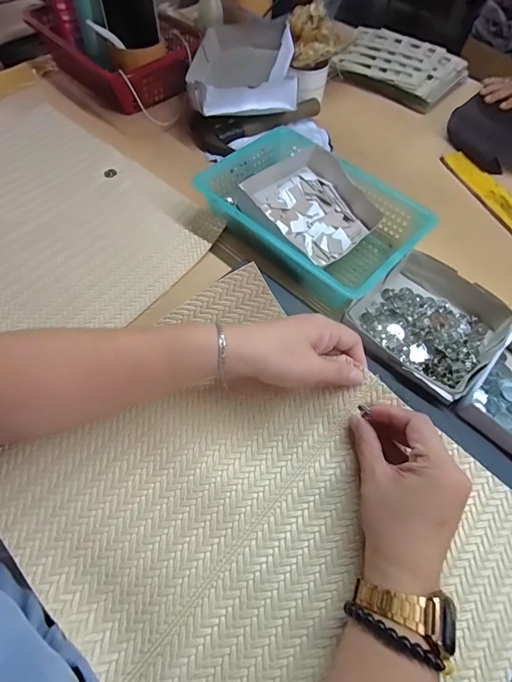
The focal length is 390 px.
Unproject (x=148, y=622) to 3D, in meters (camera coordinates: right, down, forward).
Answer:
(-0.076, 0.199, 0.274)

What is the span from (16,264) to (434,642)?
0.52 m

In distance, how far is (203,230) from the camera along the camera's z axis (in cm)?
48.9

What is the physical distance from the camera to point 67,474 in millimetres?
320

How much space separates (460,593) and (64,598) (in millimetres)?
291

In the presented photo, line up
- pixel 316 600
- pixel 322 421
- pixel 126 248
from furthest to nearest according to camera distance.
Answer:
pixel 126 248 > pixel 322 421 > pixel 316 600

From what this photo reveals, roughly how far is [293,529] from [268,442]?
72 mm

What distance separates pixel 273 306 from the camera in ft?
1.26

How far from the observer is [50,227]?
0.48 m

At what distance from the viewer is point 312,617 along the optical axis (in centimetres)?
28.1

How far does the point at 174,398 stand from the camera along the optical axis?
1.178 feet

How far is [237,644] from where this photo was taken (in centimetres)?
27.1

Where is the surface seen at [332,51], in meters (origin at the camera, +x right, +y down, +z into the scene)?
(0.120, -0.453, 0.606)

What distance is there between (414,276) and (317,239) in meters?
0.13

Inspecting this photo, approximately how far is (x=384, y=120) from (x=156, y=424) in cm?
66.1

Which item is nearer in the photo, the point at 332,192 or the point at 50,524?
the point at 50,524

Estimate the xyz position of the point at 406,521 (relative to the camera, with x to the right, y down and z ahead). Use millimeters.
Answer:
(103, 123, 265)

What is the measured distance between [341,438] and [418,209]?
29.2cm

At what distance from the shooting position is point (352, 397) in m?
0.35

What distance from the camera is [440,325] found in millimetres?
436

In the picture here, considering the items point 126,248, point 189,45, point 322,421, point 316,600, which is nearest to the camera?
point 316,600

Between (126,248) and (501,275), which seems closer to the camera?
(126,248)

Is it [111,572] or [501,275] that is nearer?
[111,572]
